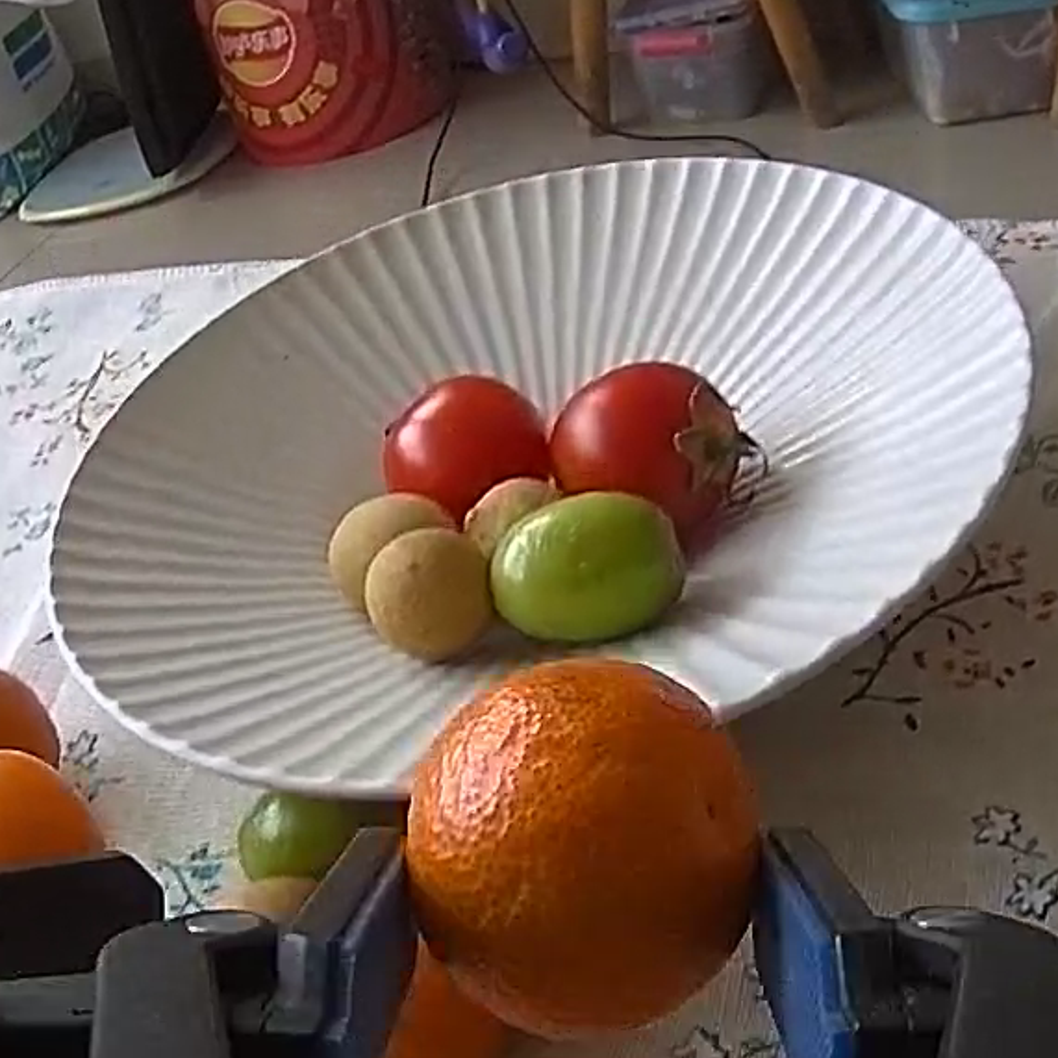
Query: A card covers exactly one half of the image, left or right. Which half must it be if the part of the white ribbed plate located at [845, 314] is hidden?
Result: Right
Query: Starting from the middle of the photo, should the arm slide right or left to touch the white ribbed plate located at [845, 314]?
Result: Right
